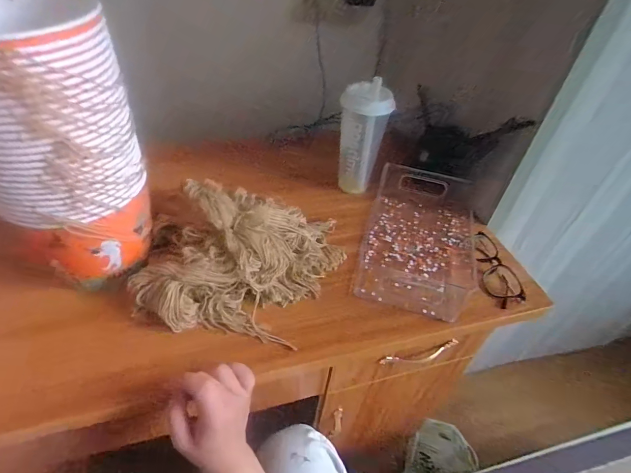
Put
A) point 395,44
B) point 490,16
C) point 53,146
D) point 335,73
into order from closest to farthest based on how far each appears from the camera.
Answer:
point 53,146 < point 490,16 < point 395,44 < point 335,73

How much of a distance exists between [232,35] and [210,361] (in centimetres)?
62.2

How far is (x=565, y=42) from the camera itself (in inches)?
21.75

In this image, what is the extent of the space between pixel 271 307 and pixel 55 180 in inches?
12.19

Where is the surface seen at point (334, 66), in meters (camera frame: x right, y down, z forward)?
(0.048, -0.426, 0.922)

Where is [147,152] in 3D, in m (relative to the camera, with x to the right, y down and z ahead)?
(-0.317, -0.158, 0.695)

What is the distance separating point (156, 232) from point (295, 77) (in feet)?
1.576

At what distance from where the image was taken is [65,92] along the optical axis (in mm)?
325

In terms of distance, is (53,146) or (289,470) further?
(289,470)

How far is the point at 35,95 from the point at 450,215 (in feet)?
1.954

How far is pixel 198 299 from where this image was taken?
18.87 inches

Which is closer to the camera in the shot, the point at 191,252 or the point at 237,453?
the point at 237,453

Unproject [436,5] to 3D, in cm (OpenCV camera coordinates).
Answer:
(25.0, -47.8, 76.4)

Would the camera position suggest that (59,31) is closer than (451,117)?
Yes

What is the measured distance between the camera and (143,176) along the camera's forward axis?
17.91 inches

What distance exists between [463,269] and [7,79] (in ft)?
1.846

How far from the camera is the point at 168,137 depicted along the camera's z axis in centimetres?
71.3

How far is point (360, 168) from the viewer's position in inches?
25.62

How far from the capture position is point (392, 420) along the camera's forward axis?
76.3cm

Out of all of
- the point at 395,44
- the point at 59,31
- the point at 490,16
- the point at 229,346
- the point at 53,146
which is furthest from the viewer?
the point at 395,44

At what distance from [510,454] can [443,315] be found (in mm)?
530

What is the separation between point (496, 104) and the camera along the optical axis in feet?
2.009

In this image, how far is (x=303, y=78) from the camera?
2.698ft
